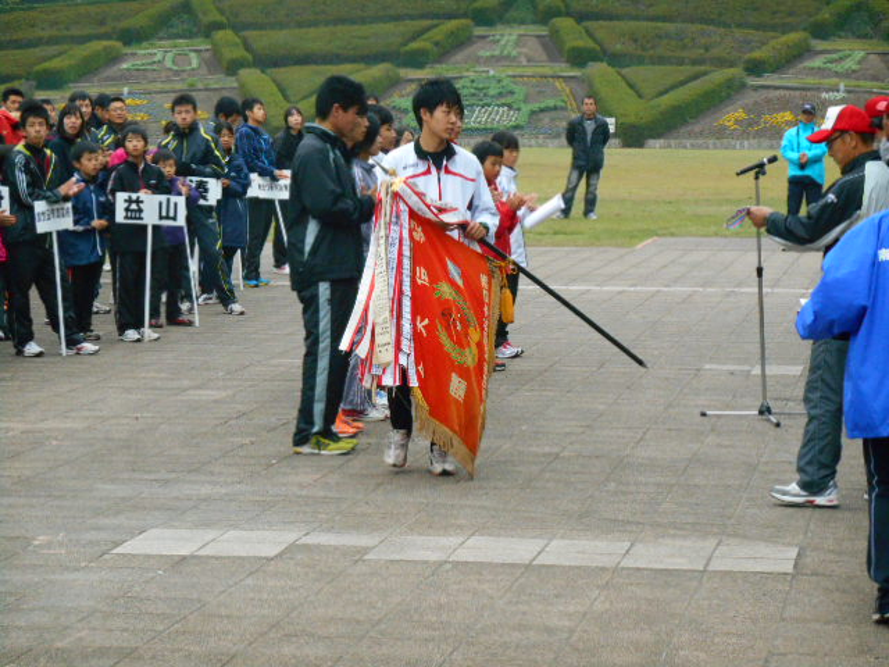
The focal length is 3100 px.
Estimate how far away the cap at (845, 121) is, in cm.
1237.2
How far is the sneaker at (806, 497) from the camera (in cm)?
1246.6
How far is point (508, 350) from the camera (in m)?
19.555
